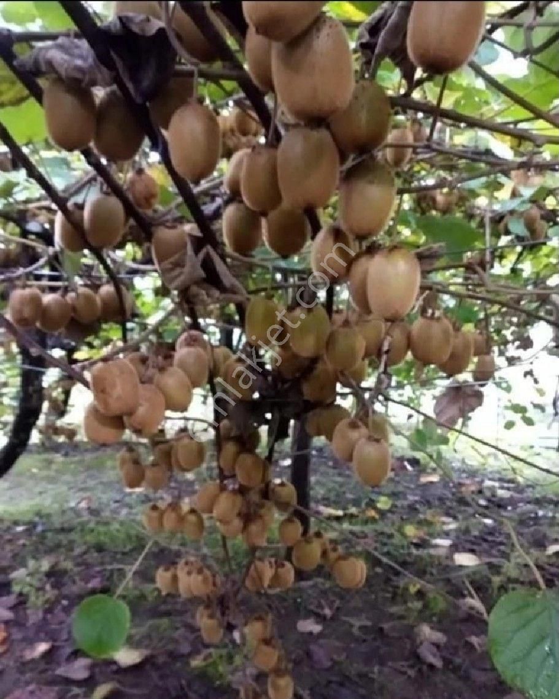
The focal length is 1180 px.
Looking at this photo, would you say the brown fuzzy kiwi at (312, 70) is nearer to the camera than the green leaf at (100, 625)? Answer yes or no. Yes
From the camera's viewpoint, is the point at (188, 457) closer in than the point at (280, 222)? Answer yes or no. No
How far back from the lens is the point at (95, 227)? 3.7 ft.
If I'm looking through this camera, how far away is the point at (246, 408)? Around 4.3 ft.
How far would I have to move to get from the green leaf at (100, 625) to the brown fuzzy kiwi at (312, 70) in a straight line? Around 2.5 ft, point to point.
